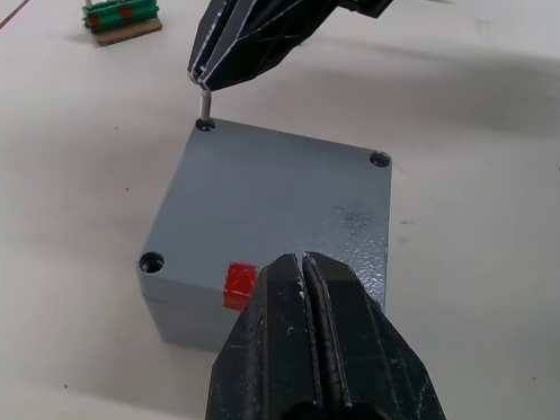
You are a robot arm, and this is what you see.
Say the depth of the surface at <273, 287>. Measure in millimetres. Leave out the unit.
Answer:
75
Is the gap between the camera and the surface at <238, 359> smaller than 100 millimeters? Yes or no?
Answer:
yes
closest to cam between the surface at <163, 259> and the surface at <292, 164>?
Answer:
surface at <163, 259>
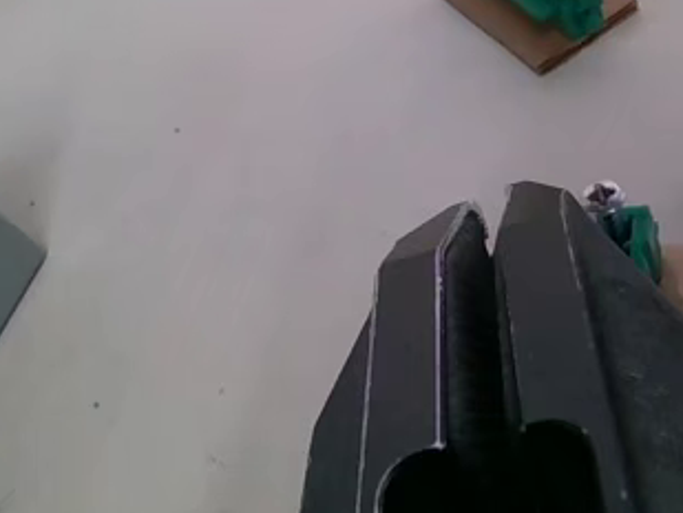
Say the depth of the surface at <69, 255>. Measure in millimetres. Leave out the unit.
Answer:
183
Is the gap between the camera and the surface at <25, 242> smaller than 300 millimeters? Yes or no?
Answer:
yes
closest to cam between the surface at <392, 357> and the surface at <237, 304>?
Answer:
surface at <392, 357>
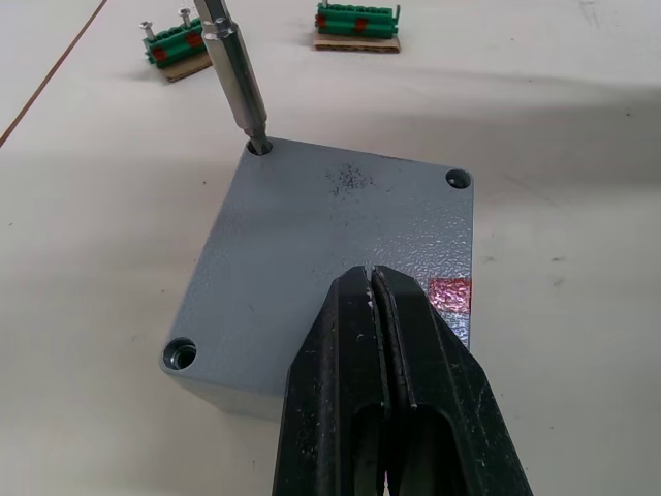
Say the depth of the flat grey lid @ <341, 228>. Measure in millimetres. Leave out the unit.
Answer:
111
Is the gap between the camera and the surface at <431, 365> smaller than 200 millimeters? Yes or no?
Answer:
yes
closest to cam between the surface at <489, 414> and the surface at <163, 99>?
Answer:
surface at <489, 414>
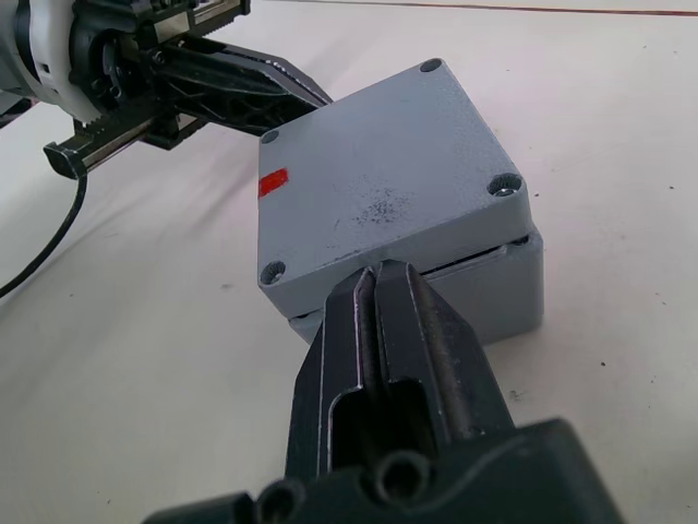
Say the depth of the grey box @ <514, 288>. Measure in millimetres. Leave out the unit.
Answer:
117
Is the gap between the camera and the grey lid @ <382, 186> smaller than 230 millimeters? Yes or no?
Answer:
yes
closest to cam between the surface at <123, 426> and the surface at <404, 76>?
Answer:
surface at <404, 76>
